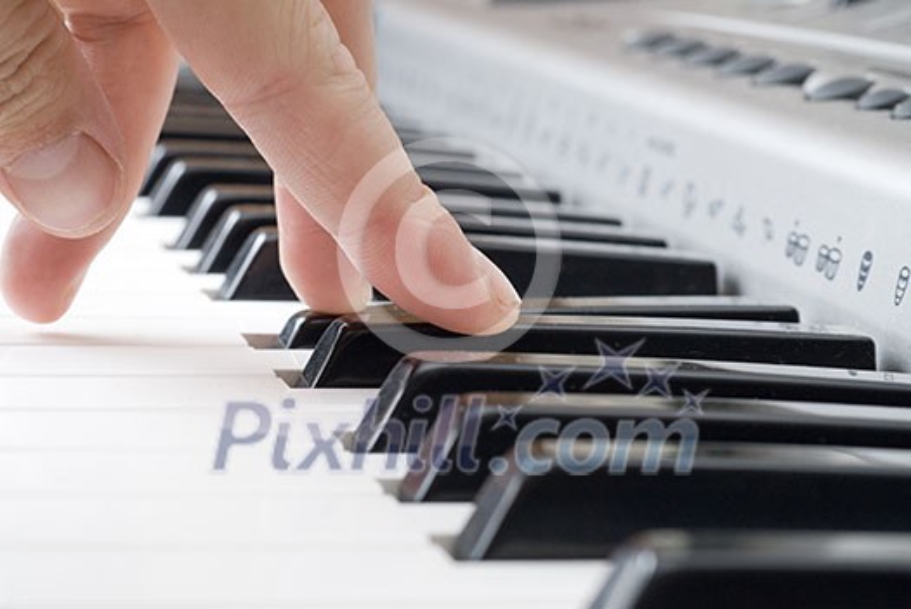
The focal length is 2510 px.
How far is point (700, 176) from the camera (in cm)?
43.6
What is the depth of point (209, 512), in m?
0.30
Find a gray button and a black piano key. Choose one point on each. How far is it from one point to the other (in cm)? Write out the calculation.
Gray button: pixel (838, 89), depth: about 41.6 cm
Black piano key: pixel (576, 335), depth: about 35.8 cm
Offset in the image plane: about 6.1 cm
Depth offset = 41.6 - 35.8 = 5.8 cm
Straight-line distance = sqrt(offset in the image plane^2 + depth offset^2) = sqrt(6.1^2 + 5.8^2) = 8.4 cm
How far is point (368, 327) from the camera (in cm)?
36.0
